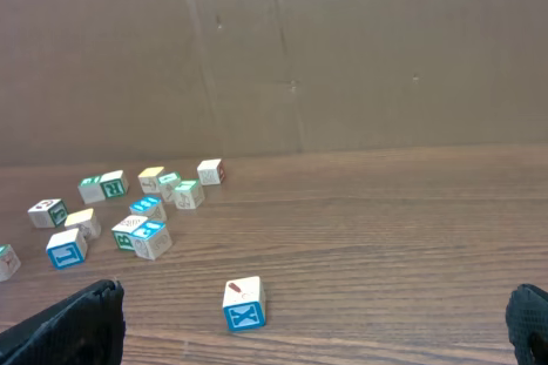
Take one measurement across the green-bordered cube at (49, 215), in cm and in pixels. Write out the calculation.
Real size ≈ 3.9 cm
Edge pixels: (42, 201), (54, 226)
Apparent size = √((54 - 42)² + (226 - 201)²) = 28 px
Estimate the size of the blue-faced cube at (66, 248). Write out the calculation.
Real size ≈ 4.0 cm
Edge pixels: (61, 233), (72, 265)
Apparent size = √((72 - 61)² + (265 - 233)²) = 34 px
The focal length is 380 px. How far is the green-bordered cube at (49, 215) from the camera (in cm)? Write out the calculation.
Depth = focal length × real size / apparent size = 380 × 3.9 / 28 = 52.9 cm
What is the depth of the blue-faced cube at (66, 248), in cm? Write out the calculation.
Depth = focal length × real size / apparent size = 380 × 4.0 / 34 = 44.7 cm
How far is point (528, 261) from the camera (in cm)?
35.4
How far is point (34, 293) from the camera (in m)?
0.403
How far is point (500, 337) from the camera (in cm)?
28.5
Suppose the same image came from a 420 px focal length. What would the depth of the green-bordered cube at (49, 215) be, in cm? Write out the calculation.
Depth = focal length × real size / apparent size = 420 × 3.9 / 28 = 58.5 cm
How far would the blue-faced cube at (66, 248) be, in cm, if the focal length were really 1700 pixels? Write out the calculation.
Depth = focal length × real size / apparent size = 1700 × 4.0 / 34 = 200.0 cm
